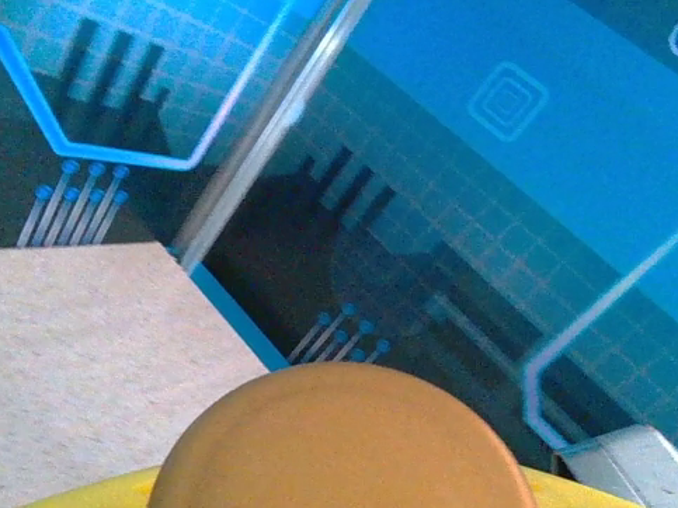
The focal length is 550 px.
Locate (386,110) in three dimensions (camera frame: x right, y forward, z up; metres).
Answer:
(0.064, 0.745, 0.192)

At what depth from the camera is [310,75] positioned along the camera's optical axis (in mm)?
777

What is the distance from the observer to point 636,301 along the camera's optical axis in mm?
619

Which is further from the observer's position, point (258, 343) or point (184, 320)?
point (258, 343)

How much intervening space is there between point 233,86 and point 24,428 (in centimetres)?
48.3

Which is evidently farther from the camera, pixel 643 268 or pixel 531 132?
pixel 531 132

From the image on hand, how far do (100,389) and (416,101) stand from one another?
1.698 feet

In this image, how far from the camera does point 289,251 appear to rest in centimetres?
82.9

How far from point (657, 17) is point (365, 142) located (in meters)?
0.358

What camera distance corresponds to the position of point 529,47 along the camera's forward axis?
2.151 ft

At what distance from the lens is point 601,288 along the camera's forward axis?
635mm

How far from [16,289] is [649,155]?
0.719 m

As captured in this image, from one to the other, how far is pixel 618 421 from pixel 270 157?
586 mm

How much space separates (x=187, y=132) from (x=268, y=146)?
0.131 meters

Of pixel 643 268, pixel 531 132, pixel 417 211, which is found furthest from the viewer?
pixel 417 211

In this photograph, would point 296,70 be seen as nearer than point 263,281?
Yes

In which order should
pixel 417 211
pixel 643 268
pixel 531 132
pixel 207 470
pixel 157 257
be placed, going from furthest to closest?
pixel 157 257, pixel 417 211, pixel 531 132, pixel 643 268, pixel 207 470

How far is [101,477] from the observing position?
489 mm

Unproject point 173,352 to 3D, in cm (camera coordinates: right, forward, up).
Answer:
(-21.1, 68.5, -12.6)

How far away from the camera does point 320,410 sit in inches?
2.52

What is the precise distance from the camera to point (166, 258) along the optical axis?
84.0 centimetres

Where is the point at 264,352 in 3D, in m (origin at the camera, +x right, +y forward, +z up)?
(-0.114, 0.829, -0.151)

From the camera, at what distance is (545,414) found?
67.0 centimetres
